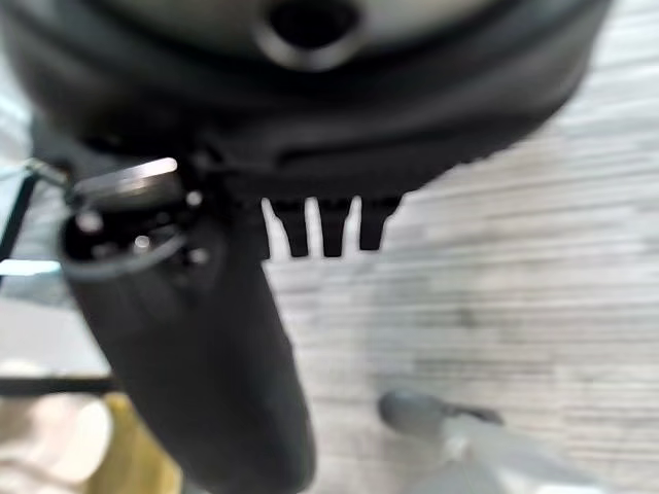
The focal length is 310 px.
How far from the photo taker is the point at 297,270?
2.242 feet

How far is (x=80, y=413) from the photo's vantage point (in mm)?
375

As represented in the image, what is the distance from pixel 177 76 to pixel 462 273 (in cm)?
57.9

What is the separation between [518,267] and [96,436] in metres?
0.648

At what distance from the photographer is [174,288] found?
68mm

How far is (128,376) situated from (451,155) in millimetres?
91

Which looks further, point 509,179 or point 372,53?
point 509,179

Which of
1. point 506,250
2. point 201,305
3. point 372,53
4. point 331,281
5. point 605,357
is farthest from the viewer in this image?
point 331,281

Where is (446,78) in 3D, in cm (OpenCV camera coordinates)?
(1.9, -2.8, 4.9)

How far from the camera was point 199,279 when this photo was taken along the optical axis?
0.072 meters

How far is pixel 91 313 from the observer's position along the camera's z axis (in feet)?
0.225

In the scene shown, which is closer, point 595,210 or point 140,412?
point 140,412

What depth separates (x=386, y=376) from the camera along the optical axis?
553 millimetres

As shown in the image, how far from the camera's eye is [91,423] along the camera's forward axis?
14.50 inches

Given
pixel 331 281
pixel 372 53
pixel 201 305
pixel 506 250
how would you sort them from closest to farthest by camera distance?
pixel 372 53, pixel 201 305, pixel 506 250, pixel 331 281

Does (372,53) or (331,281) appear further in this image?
(331,281)

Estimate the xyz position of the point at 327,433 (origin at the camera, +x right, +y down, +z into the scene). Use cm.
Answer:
(0.2, 31.9, 56.1)

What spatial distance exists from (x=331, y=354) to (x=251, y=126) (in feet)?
1.924

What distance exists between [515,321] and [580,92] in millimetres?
448

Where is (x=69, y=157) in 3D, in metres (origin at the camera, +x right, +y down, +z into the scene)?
(-0.051, -0.019, 0.061)

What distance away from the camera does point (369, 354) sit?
1.885ft

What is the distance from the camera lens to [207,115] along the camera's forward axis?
0.052m

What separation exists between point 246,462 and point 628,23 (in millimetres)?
927
